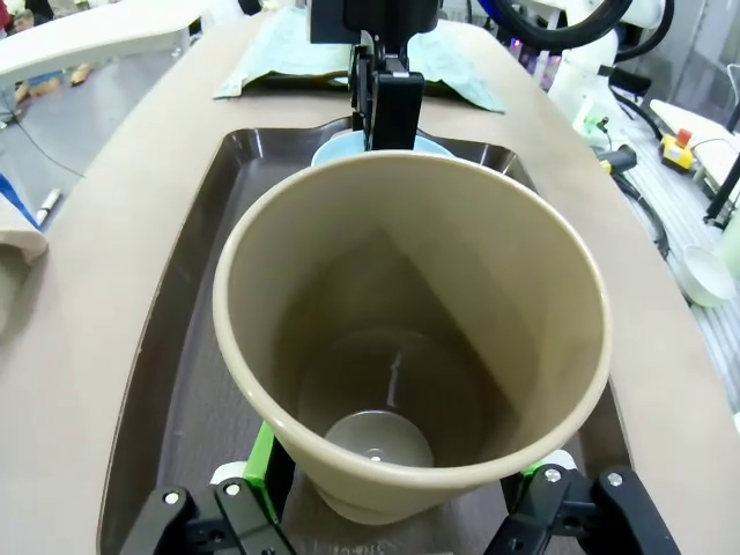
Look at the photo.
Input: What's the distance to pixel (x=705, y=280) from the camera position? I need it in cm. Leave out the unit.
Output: 49.9
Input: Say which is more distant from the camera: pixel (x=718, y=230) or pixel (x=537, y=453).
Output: pixel (x=718, y=230)
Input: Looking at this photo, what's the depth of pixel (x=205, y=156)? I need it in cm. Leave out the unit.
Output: 38.7
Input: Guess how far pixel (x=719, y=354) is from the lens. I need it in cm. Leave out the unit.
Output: 45.8
